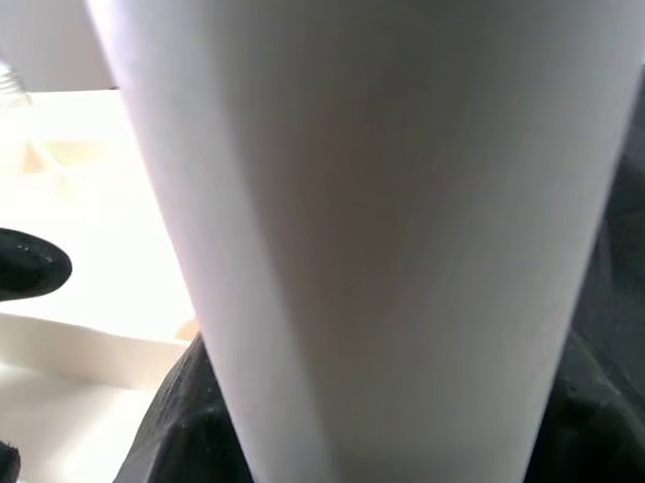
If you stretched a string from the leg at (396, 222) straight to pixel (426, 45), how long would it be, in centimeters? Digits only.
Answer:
1.7
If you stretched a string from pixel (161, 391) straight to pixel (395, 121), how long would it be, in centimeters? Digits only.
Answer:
4.9
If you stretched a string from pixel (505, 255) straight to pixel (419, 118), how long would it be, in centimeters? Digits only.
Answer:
1.9
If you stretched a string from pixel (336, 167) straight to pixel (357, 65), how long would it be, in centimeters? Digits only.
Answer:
1.0
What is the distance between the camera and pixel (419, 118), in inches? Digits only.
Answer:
1.6
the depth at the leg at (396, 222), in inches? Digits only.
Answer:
1.8
